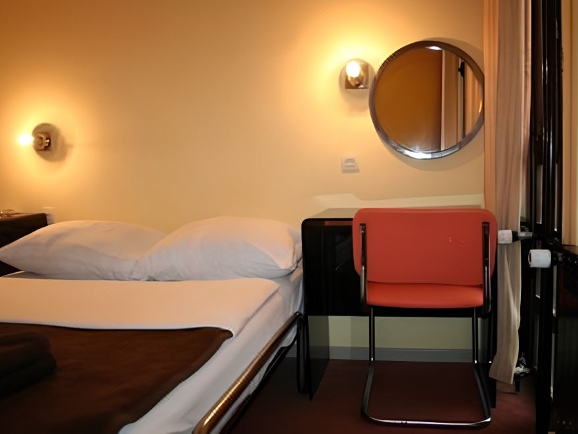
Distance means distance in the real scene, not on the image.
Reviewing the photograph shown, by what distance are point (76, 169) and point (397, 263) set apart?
2.07 meters

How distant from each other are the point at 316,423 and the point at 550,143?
149cm

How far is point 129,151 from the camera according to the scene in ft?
11.7

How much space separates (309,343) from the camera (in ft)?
9.81

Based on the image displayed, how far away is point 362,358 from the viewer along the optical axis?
3414mm

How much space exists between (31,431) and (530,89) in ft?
6.73

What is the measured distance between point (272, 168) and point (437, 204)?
923 millimetres

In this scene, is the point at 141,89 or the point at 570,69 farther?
the point at 141,89

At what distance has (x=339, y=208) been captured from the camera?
336cm

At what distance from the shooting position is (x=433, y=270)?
8.49ft

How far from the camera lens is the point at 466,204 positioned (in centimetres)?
324

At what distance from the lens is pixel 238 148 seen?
344 centimetres

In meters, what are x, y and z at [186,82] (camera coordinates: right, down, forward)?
(-0.58, -0.76, 3.47)

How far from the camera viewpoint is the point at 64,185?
367 centimetres

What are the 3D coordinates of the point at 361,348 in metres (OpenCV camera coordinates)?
(0.41, 0.73, 3.41)

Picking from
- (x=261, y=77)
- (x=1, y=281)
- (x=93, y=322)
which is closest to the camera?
(x=93, y=322)

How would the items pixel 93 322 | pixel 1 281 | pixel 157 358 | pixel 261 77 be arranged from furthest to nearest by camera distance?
1. pixel 261 77
2. pixel 1 281
3. pixel 93 322
4. pixel 157 358

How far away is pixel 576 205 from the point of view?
1.89 meters

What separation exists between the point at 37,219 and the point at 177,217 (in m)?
0.84

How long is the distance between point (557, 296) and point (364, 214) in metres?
0.86

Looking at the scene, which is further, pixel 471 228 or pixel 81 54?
pixel 81 54

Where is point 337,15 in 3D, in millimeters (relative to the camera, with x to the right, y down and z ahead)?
(258, -1077, 3265)

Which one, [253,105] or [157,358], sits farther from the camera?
[253,105]
